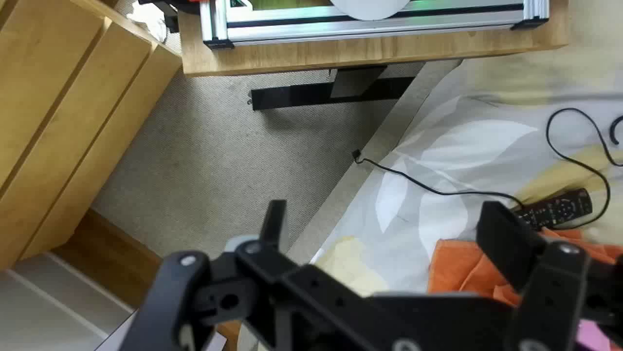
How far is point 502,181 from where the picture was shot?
67.0 centimetres

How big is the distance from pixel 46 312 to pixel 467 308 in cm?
138.9

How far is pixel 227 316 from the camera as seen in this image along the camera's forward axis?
0.114m

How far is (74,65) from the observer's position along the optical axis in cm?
85.9

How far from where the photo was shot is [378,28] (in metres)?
0.535

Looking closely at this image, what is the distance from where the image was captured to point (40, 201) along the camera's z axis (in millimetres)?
1077

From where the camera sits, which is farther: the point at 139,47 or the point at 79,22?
the point at 139,47

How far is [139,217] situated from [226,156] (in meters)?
0.419

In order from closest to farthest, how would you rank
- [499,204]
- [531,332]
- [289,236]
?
[531,332] < [499,204] < [289,236]

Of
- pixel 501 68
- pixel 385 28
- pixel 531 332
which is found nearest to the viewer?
pixel 531 332

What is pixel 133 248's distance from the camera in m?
1.401

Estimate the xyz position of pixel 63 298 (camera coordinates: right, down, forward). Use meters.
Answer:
(-0.836, 0.404, 1.189)

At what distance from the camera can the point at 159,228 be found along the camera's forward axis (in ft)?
4.573

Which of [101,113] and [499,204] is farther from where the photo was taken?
[101,113]

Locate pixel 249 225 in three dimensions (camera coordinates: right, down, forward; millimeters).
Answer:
(-251, 190, 1384)

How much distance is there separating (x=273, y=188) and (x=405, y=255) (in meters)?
0.759

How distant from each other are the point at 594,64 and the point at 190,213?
1.277 m

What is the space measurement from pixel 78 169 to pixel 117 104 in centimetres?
25.3

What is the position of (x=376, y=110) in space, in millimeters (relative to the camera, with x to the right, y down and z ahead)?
(229, -243, 1316)

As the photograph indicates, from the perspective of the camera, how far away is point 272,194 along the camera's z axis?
137.0 centimetres

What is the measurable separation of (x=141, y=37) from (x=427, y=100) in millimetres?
807

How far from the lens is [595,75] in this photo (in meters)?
0.650

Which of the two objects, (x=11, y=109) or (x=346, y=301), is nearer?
(x=346, y=301)
